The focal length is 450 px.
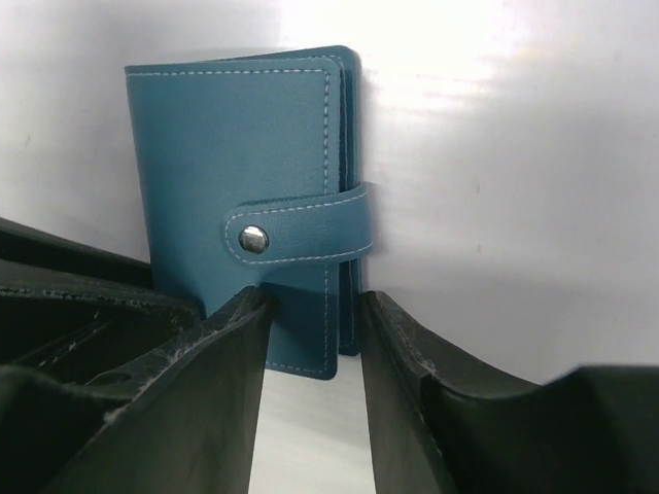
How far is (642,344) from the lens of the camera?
13.7cm

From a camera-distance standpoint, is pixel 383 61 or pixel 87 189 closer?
pixel 383 61

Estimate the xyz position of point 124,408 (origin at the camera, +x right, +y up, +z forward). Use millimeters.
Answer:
(-21, -16, 44)

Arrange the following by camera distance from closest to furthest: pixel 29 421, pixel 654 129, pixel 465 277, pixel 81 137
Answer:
pixel 29 421
pixel 654 129
pixel 465 277
pixel 81 137

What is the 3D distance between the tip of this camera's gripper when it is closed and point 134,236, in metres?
0.087

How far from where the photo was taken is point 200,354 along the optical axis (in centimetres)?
8.6

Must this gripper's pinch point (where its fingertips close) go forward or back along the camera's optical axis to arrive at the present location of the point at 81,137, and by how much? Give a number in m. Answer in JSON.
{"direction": "forward", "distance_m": 0.031}

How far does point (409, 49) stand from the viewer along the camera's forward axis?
0.445ft

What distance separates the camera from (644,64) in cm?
11.9

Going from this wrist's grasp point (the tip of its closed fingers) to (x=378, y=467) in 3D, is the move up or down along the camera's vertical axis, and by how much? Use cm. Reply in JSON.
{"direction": "down", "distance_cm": 3.6}

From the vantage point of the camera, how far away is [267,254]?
0.477ft

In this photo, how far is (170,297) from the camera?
0.155 m

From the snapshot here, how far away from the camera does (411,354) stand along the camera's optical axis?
8.8 centimetres

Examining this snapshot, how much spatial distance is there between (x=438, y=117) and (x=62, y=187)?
0.159 meters

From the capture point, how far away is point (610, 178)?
5.05 inches

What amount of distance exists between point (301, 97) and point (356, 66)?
0.025 meters

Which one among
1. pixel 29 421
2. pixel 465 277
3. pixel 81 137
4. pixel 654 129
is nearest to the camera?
pixel 29 421

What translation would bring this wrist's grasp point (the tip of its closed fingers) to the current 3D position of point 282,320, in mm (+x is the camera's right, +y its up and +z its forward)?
(-11, -8, 5)

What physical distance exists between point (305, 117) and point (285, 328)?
71 mm

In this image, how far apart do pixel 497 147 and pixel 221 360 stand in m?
0.101

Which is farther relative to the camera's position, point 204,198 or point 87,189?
point 87,189

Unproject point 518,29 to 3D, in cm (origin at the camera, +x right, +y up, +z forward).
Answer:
(5.4, 6.2, 12.6)

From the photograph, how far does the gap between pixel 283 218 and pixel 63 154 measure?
0.112 meters

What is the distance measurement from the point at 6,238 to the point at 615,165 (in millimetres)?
183

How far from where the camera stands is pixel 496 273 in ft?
0.474

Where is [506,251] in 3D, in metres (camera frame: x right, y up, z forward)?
(0.056, -0.001, 0.142)

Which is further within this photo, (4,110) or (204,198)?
(4,110)
